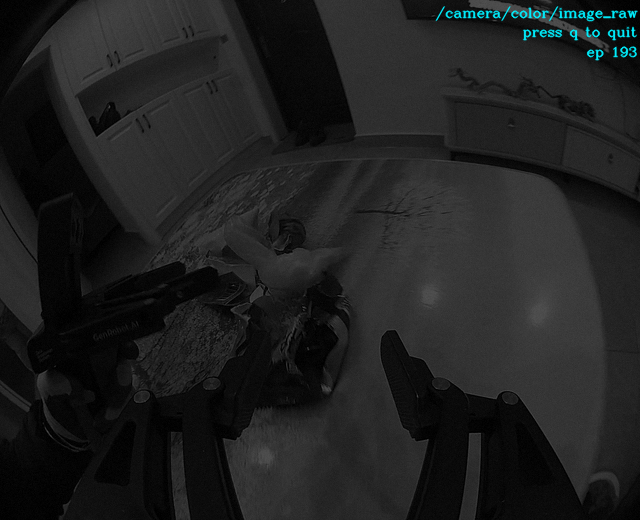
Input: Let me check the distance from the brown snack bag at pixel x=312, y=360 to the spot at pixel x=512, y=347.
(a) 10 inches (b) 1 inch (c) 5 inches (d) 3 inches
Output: (c)
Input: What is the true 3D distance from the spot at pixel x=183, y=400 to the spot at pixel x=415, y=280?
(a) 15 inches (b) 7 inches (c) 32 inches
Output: (b)
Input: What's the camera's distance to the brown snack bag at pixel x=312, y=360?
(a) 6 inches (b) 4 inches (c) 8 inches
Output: (a)
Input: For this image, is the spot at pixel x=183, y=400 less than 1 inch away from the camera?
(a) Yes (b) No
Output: (b)
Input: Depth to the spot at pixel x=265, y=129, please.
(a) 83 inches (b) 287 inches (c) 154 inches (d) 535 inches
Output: (a)
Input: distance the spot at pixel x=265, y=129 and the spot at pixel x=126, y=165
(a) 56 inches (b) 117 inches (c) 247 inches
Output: (a)
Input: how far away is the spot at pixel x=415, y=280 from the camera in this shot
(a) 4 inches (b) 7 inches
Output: (b)
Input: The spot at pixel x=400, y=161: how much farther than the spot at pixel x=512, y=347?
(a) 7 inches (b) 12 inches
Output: (a)
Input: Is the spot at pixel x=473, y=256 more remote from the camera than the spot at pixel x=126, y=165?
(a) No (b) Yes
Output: (a)
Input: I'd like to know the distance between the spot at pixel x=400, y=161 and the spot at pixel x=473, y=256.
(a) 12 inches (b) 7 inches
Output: (b)
